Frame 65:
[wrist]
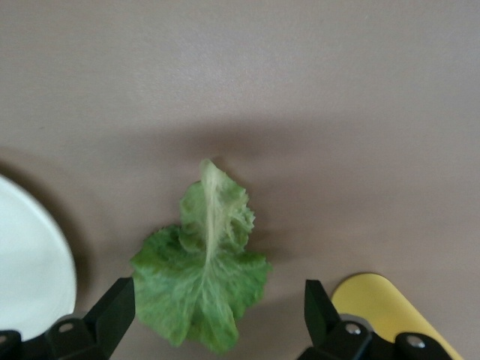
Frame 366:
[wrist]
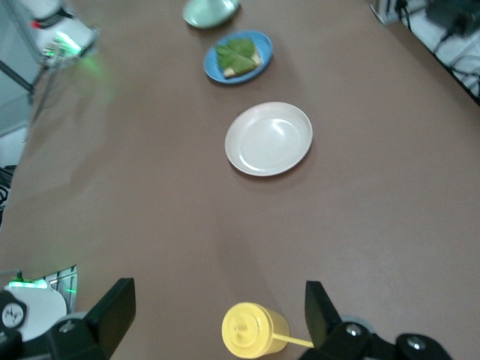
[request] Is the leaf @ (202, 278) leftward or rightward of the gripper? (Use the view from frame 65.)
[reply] left
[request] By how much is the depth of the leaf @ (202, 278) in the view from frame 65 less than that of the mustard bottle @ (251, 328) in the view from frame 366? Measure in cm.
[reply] 9.7
